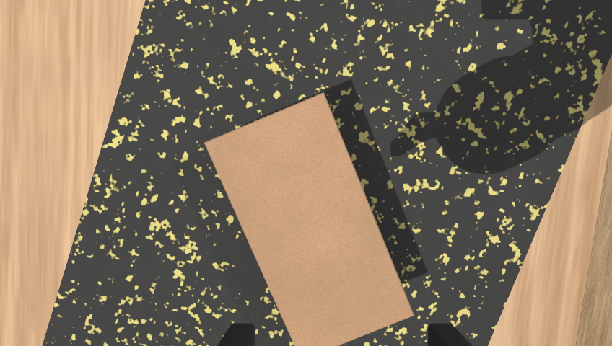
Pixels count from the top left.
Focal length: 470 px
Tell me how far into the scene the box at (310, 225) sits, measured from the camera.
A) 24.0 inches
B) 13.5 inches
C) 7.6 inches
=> B) 13.5 inches
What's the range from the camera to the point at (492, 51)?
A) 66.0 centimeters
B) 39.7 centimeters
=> B) 39.7 centimeters
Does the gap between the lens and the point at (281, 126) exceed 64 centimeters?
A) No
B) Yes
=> A) No
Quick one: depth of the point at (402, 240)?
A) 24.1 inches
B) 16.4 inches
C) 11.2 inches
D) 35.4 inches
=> B) 16.4 inches
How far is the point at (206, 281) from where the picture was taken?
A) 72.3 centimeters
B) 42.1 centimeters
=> B) 42.1 centimeters
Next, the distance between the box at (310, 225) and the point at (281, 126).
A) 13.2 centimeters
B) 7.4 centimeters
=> B) 7.4 centimeters
